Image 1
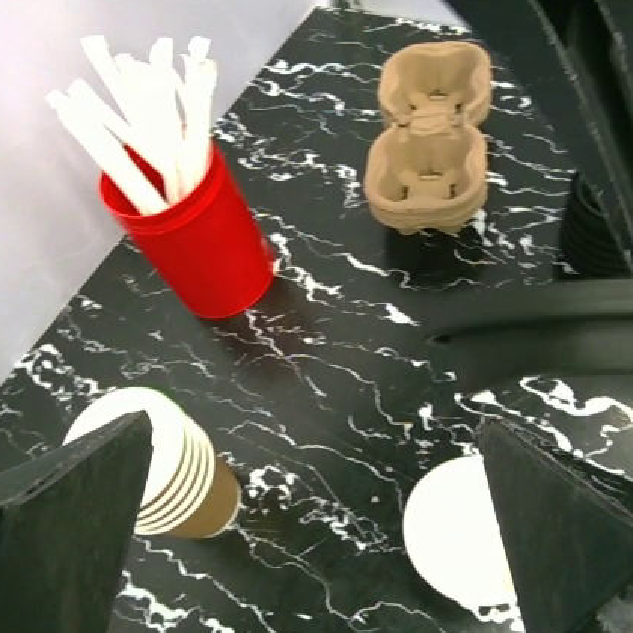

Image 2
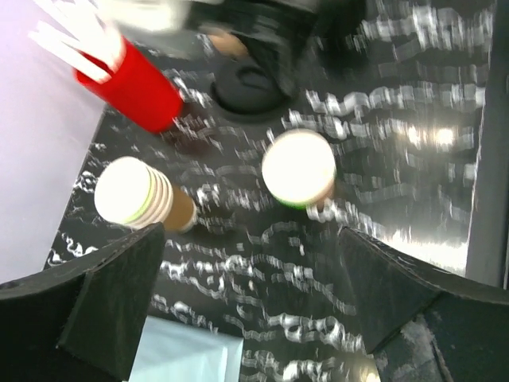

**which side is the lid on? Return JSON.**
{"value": "left"}

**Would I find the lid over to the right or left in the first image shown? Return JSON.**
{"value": "right"}

